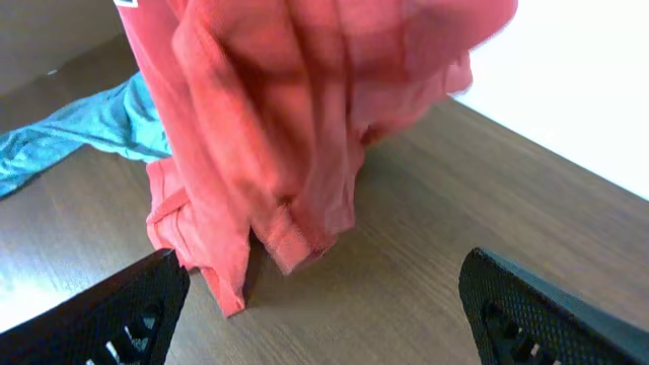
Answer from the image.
[INFO] farther from camera (pixel x=533, y=187 vs pixel x=88, y=14): pixel x=88, y=14
[INFO] farther from camera (pixel x=278, y=335 vs pixel x=481, y=164): pixel x=481, y=164
[INFO] pixel x=512, y=39 camera distance: 37 cm
[INFO] depth of pixel x=604, y=278: 33 cm
[INFO] pixel x=519, y=262 distance to camera: 34 cm
